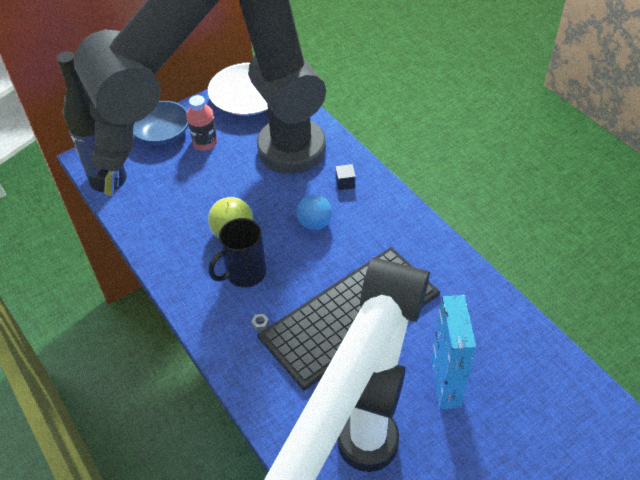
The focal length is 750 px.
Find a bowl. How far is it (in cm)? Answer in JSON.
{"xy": [162, 124], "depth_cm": 162.1}
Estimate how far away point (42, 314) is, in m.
2.145
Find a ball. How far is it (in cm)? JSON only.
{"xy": [314, 212], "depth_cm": 137.7}
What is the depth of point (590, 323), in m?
2.079
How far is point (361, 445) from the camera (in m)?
1.100
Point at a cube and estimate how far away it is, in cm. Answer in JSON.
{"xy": [345, 177], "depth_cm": 146.5}
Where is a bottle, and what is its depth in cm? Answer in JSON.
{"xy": [201, 124], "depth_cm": 151.8}
